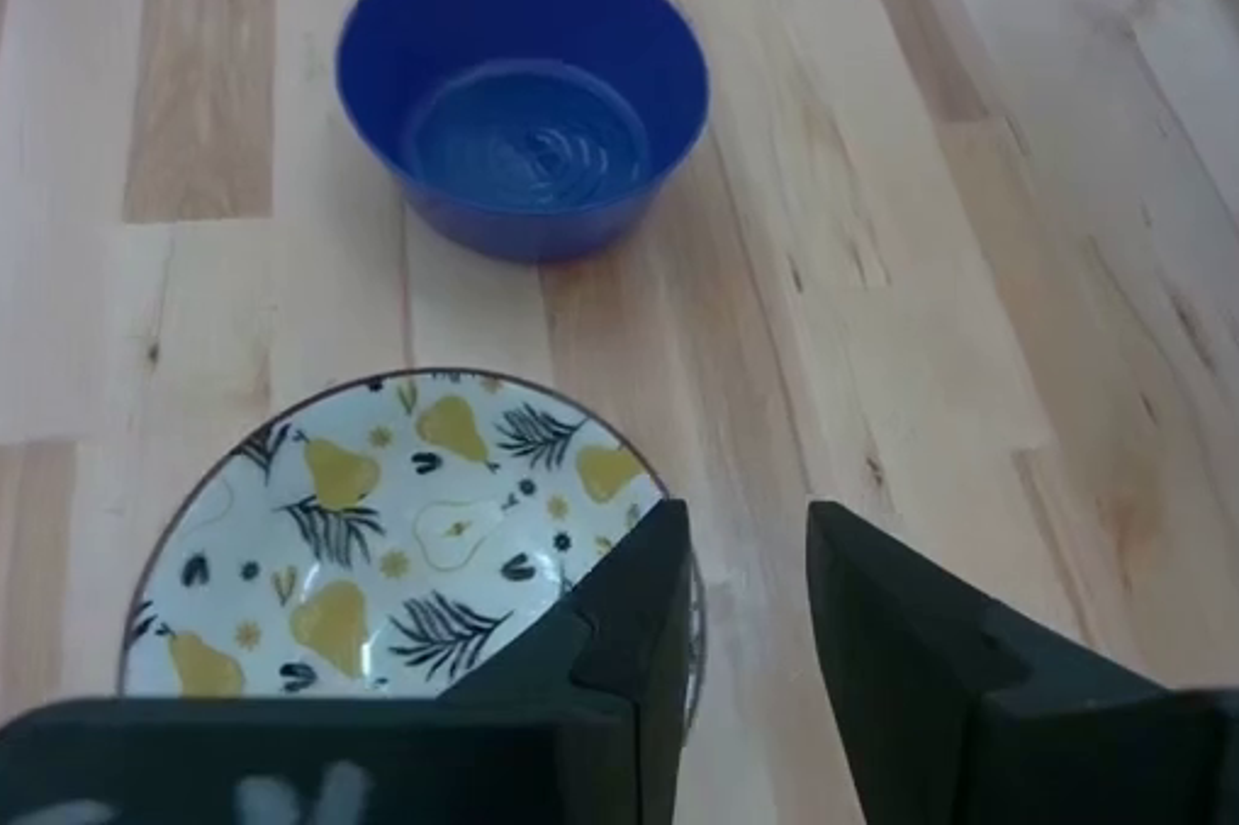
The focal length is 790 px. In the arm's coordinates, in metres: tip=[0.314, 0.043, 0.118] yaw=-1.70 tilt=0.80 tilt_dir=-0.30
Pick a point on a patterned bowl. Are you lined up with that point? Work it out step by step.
Patterned bowl: pixel (412, 509)
Spot straight below the gripper: (627, 641)
Offset right in the image ≈ -0.062 m
Offset up in the image ≈ 0.030 m
Image right, in the arm's axes = (cos(yaw), sin(yaw)) = (cos(-1.70), sin(-1.70)) = (-0.129, -0.992)
Image up, in the arm's axes = (-sin(yaw), cos(yaw)) = (0.992, -0.129)
Move = offset right × image right + offset up × image up = -0.062 × (-0.129, -0.992) + 0.030 × (0.992, -0.129) = (0.038, 0.058) m
Goal = tip + move = (0.314, 0.043) + (0.038, 0.058) = (0.352, 0.101) m
Distance to move = √(0.038² + 0.058²) = 0.069 m
Lined up (within 0.02 m)? 0.069 ≥ 0.02, so no
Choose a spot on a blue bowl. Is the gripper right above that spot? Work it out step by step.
Blue bowl: pixel (519, 62)
Spot straight below the gripper: (627, 641)
Offset right in the image ≈ -0.050 m
Offset up in the image ≈ 0.213 m
Image right, in the arm's axes = (cos(yaw), sin(yaw)) = (cos(-1.70), sin(-1.70)) = (-0.129, -0.992)
Image up, in the arm's axes = (-sin(yaw), cos(yaw)) = (0.992, -0.129)
Move = offset right × image right + offset up × image up = -0.050 × (-0.129, -0.992) + 0.213 × (0.992, -0.129) = (0.218, 0.022) m
Goal = tip + move = (0.314, 0.043) + (0.218, 0.022) = (0.532, 0.065) m
Distance to move = √(0.218² + 0.022²) = 0.219 m
Lined up (within 0.02 m)? 0.219 ≥ 0.02, so no
